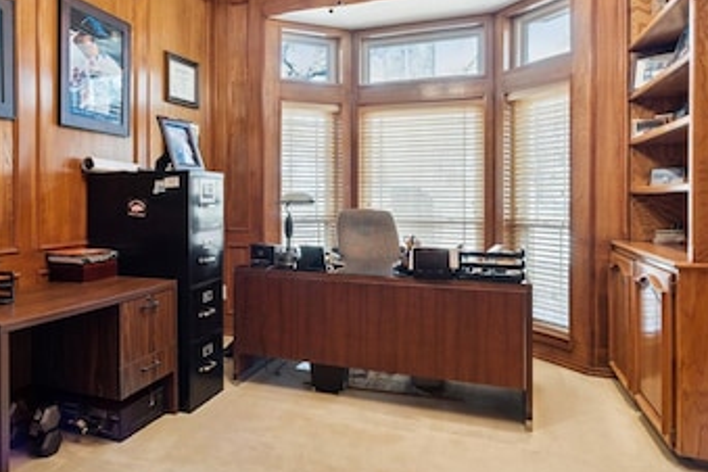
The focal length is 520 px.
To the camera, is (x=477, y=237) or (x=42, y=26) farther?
(x=477, y=237)

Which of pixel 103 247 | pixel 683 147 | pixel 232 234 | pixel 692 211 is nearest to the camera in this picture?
pixel 692 211

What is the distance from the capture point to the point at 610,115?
3804mm

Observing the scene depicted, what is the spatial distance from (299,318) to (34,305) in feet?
5.40

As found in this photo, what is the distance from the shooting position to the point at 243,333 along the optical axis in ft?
11.5

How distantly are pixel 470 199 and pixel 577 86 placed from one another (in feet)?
4.27

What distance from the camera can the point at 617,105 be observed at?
3773 mm

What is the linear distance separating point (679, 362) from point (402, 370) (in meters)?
1.33

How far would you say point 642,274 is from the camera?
10.2 ft

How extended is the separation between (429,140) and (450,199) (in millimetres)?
573

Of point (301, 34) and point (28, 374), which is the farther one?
point (301, 34)

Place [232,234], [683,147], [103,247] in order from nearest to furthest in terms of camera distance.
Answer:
[103,247] → [683,147] → [232,234]

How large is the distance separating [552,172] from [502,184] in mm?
479

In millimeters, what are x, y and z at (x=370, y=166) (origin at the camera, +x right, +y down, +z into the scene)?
(117, -685, 5066)

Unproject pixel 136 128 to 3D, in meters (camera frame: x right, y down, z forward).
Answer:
(-1.57, -0.77, 3.52)

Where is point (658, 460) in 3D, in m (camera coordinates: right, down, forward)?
(1.39, 1.04, 2.74)

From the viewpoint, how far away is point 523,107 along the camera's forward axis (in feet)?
15.0

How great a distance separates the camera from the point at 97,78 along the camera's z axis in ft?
10.1

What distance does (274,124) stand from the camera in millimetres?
4568

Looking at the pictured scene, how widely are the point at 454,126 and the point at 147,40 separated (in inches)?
108

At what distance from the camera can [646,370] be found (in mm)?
3034

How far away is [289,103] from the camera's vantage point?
4.76 meters

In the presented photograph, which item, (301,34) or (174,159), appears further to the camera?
(301,34)
